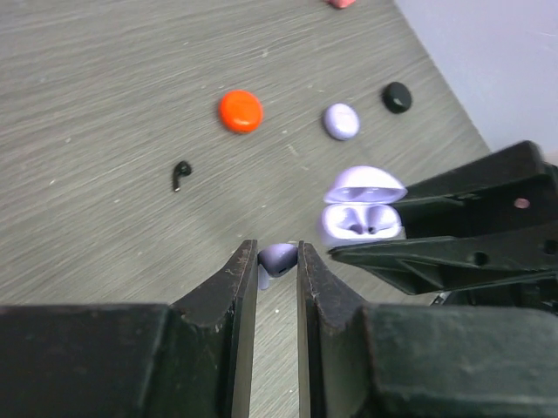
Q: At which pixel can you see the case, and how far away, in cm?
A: x=361, y=224, 19 centimeters
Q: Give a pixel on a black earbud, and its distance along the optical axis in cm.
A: x=180, y=172, 34 centimeters
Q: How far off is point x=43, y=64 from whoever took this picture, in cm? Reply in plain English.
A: Point x=43, y=64 appears at a camera distance of 32 centimeters.
